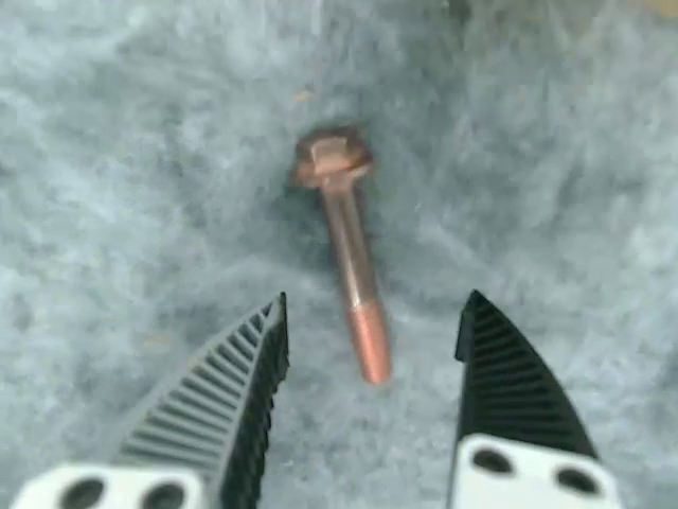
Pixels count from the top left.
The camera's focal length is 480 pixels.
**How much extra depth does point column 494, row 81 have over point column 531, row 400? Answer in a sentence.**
It's 1.8 in farther away.

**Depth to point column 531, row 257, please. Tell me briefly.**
5.9 in or so.

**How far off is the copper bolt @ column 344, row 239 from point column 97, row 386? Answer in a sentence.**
It comes to 3.4 in.

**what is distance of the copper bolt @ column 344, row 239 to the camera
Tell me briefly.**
5.3 in, roughly.

